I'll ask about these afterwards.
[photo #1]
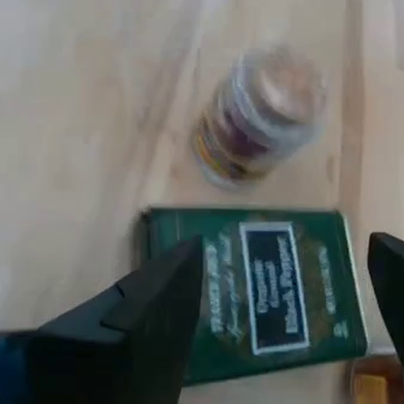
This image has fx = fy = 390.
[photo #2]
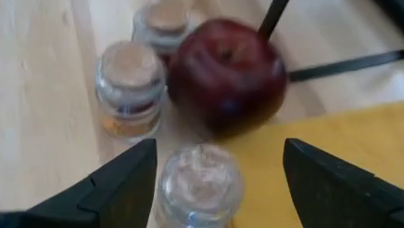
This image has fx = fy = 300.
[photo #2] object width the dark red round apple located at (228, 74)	63 mm.
